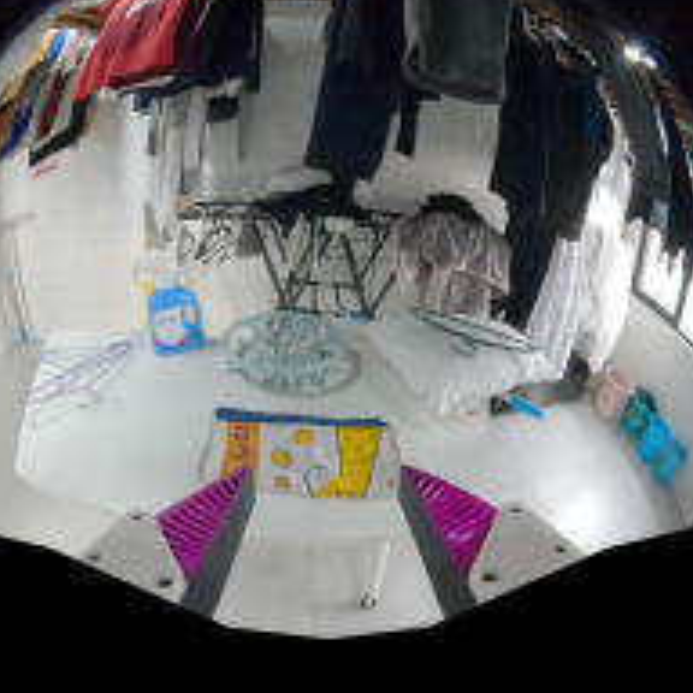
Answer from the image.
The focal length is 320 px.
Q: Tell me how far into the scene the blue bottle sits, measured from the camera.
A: Its depth is about 73.2 centimetres.
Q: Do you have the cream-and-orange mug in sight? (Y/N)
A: N.
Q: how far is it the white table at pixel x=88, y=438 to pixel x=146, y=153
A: 108.3 centimetres or so.
